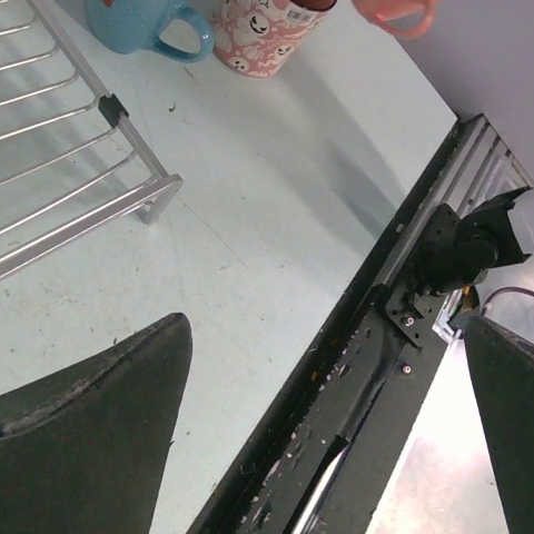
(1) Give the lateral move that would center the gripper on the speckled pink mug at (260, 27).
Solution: Looks like 2.5 in left.
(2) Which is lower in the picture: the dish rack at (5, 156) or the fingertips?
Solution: The fingertips are lower in the picture.
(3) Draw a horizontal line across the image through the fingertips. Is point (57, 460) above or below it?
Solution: In the image, point (57, 460) is below the fingertips.
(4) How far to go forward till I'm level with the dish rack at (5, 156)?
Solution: Approx. 8.5 in.
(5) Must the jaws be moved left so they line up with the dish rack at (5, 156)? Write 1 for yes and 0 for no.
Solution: 1
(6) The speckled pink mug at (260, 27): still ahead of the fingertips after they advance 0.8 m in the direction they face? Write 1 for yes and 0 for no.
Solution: 0
